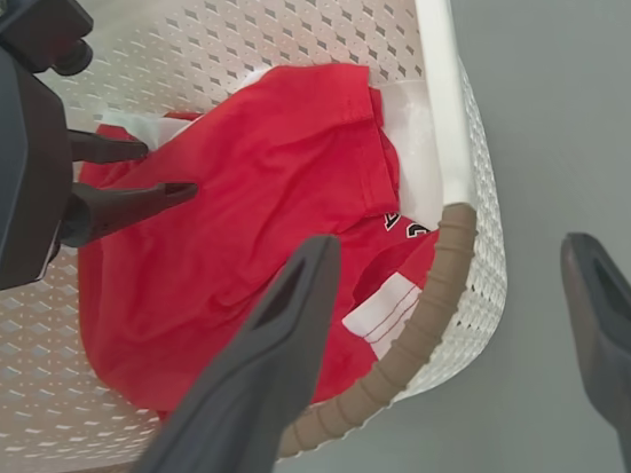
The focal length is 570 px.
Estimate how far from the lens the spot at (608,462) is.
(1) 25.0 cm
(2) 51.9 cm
(1)
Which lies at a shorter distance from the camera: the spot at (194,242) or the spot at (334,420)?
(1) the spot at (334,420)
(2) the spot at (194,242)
(1)
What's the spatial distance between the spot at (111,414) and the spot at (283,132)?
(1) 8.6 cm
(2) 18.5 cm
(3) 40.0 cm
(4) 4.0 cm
(2)
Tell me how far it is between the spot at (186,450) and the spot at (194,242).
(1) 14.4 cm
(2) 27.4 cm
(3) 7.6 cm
(2)
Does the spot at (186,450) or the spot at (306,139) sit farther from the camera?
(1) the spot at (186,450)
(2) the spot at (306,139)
(2)
